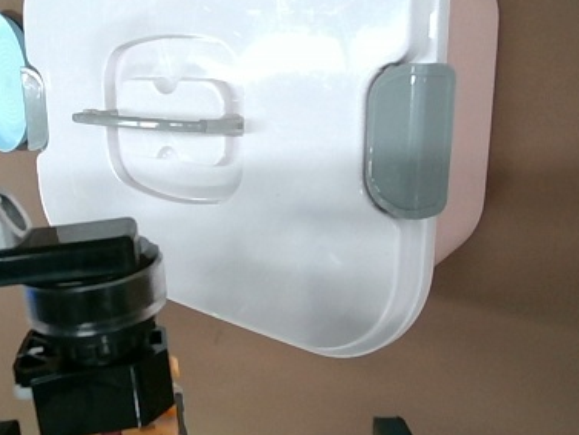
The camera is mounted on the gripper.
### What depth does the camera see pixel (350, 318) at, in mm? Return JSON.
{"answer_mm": 301}

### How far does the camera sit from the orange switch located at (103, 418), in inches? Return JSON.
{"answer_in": 5.2}

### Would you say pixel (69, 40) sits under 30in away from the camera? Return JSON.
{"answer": true}

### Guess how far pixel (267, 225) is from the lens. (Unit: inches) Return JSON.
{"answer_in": 12.7}

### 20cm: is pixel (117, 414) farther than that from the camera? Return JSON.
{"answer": false}

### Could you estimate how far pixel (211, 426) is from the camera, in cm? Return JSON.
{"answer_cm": 63.9}

